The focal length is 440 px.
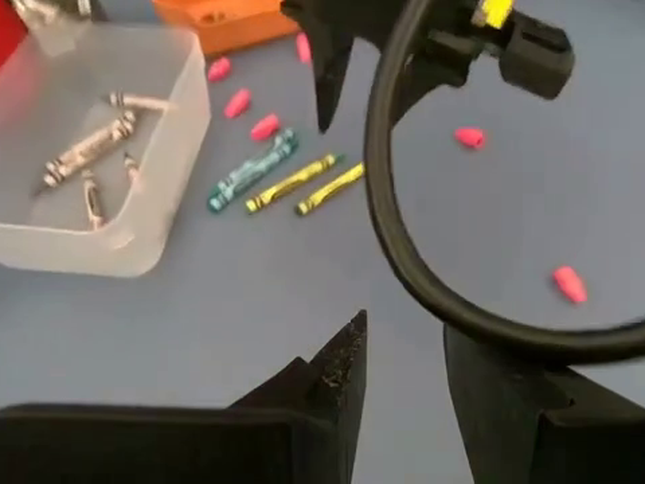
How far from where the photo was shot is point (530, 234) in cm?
30.1

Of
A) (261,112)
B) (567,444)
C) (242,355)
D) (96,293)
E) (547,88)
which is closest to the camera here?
(567,444)

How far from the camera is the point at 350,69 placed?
0.404 m

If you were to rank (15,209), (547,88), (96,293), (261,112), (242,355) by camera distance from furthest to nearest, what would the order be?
(261,112) → (15,209) → (96,293) → (242,355) → (547,88)

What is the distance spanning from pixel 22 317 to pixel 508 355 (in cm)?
31.0

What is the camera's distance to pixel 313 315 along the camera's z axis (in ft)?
0.912

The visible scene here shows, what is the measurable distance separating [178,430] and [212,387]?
0.239 meters

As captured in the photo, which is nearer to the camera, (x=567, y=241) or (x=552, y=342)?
(x=552, y=342)

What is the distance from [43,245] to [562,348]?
276 mm

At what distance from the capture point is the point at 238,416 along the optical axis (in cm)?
3.4

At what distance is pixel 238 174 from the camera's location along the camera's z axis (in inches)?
13.12

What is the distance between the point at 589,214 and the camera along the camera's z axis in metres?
0.308

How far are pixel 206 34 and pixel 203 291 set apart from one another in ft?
0.788

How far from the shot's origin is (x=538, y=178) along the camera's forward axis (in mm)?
327

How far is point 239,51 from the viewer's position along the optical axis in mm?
423

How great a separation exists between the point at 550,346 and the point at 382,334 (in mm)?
205

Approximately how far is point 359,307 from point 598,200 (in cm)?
20.2

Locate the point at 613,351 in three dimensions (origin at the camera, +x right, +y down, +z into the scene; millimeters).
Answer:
(46, 17, 65)

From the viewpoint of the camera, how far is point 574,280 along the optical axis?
27.1 cm

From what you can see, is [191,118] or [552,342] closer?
[552,342]

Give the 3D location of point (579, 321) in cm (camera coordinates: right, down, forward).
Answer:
(16.5, 5.1, 26.5)

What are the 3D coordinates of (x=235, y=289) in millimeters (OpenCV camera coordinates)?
(-56, 31, 290)

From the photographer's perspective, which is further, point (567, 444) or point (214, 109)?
point (214, 109)
